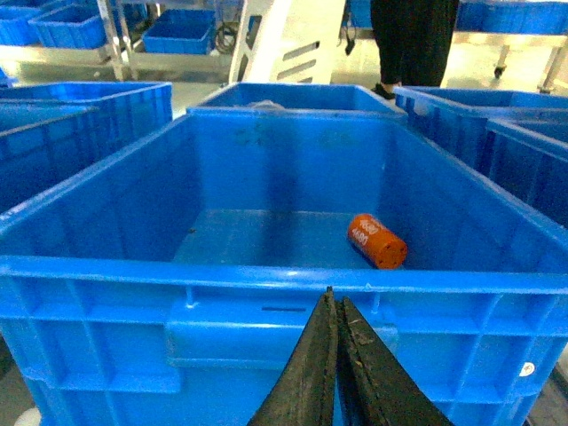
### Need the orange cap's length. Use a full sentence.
The longest side of the orange cap is approximately 8.5cm.

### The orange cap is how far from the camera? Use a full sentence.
From the lens, the orange cap is about 43.9cm away.

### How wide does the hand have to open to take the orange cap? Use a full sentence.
The breadth of the orange cap is about 4.6cm.

